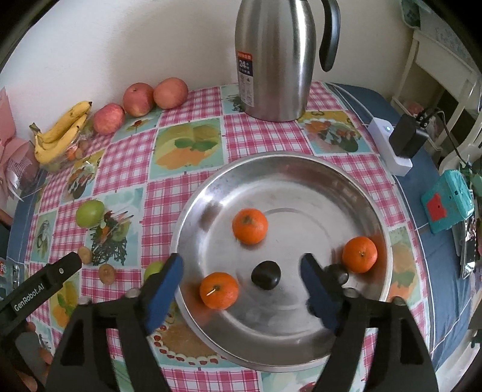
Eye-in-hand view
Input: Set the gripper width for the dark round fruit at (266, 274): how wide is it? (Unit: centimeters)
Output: 2.7 centimeters.
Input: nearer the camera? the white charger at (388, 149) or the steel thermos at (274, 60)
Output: The steel thermos.
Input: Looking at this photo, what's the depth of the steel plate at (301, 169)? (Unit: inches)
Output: 8.4 inches.
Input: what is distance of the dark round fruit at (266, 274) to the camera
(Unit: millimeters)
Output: 163 millimeters.
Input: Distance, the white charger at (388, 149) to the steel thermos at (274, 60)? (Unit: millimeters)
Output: 226 millimeters.
